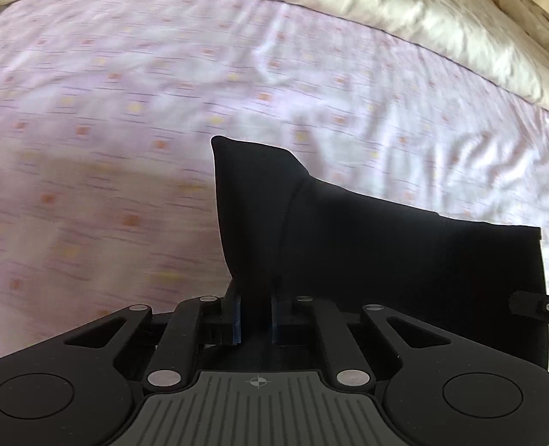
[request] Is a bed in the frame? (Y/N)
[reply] Y
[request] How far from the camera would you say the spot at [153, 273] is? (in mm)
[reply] 232 mm
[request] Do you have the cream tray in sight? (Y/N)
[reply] N
